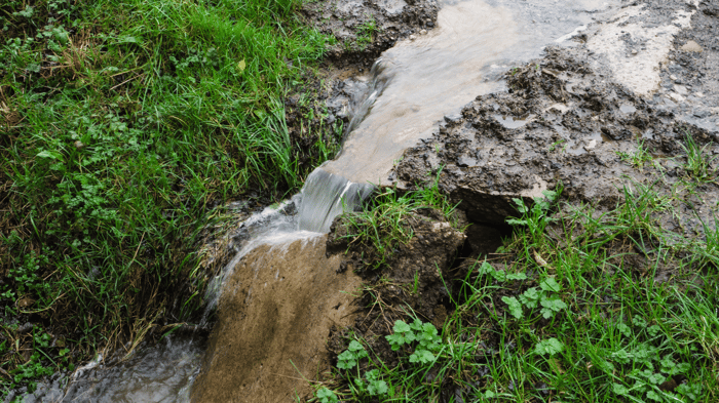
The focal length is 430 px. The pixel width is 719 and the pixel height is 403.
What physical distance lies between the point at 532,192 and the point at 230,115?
91.8 inches

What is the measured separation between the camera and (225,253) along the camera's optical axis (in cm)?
310

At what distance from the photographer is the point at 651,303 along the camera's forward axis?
2016mm

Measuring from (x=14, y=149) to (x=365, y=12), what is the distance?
126 inches

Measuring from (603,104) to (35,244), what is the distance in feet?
13.5

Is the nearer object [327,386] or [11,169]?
[327,386]

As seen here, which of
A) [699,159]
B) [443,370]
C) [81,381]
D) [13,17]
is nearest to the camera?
[443,370]

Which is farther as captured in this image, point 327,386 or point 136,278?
point 136,278

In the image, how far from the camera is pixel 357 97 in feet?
12.5

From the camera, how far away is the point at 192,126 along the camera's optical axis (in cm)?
342

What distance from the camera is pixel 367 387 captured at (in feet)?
6.74

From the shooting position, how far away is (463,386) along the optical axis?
79.9 inches

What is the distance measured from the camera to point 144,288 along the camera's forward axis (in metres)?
3.12

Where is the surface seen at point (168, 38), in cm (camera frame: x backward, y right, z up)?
(-371, -165, 141)

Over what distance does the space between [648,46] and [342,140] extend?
2.51m

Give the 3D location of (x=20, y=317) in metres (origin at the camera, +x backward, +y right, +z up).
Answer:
(-3.00, -2.38, -0.81)

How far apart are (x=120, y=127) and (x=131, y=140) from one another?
16cm

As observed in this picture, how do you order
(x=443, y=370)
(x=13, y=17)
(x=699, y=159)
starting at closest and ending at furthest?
(x=443, y=370)
(x=699, y=159)
(x=13, y=17)

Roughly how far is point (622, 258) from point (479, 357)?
2.89 ft

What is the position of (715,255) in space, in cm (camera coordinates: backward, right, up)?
(-205, 170, -26)

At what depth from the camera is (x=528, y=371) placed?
6.46ft

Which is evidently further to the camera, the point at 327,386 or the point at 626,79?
the point at 626,79

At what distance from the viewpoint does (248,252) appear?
120 inches
